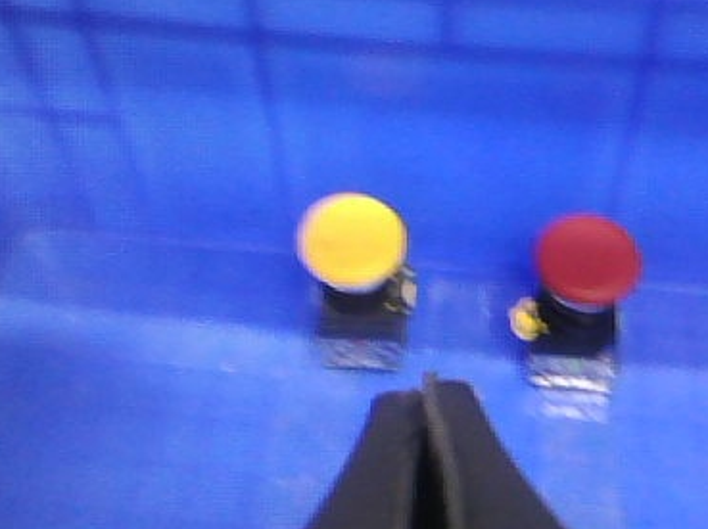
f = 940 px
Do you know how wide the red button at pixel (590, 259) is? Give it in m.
0.036 metres

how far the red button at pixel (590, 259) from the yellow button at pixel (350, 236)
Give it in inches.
3.3 inches

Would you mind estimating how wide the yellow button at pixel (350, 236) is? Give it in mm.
38 millimetres

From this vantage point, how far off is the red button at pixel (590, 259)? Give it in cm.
32.8 centimetres

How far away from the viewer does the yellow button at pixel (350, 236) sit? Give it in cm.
33.1 centimetres

